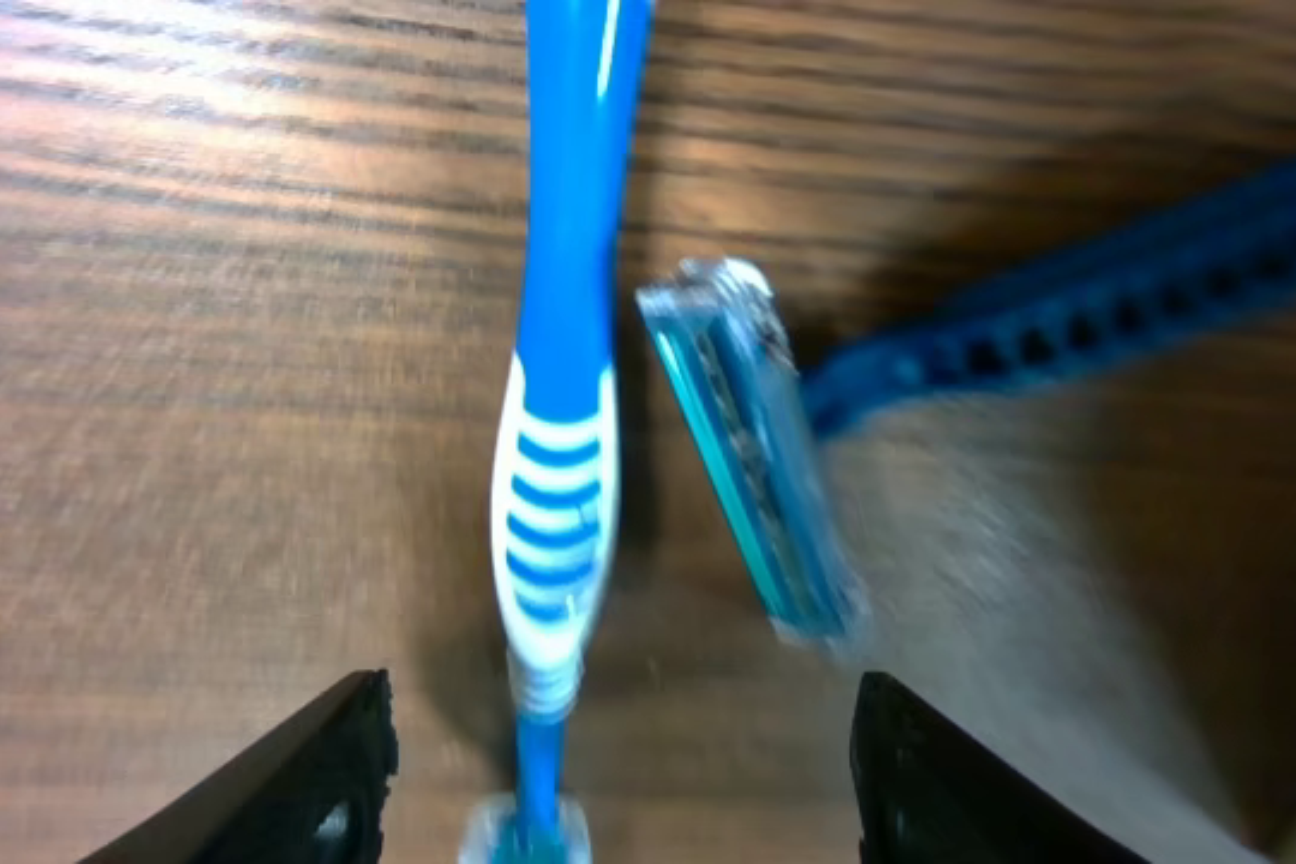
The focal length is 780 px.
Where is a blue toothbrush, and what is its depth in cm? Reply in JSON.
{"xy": [555, 459], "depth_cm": 8.3}
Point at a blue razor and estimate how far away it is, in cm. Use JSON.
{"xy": [1254, 243], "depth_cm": 7.8}
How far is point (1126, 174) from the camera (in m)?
0.080
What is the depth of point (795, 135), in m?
0.078
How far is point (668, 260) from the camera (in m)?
0.083
